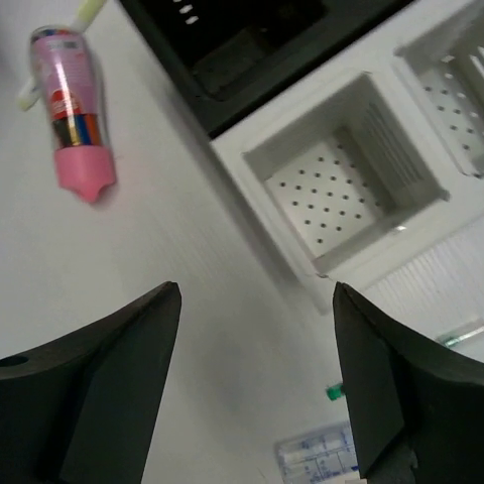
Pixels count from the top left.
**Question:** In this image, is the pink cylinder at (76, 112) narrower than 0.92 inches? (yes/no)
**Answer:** no

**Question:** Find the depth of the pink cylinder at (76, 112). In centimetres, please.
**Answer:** 30.5 centimetres

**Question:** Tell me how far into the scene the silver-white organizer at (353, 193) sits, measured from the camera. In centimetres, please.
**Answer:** 30.1 centimetres

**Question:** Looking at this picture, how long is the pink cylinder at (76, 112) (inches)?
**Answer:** 5.4 inches

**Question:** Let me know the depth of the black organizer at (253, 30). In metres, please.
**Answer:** 0.310 metres

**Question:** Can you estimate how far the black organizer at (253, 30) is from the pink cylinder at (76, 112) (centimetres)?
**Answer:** 15.3 centimetres

